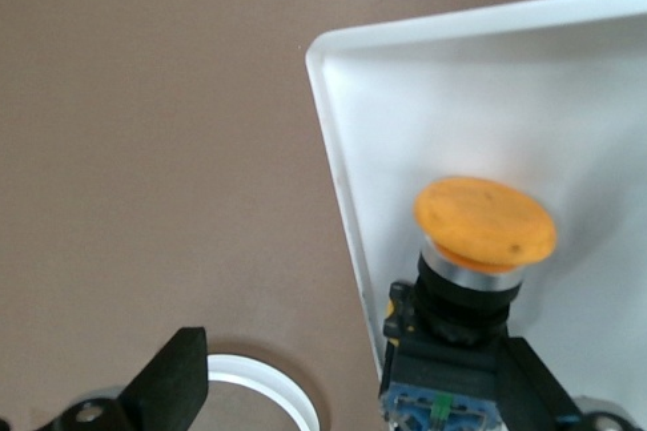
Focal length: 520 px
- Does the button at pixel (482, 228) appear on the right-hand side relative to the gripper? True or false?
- True.
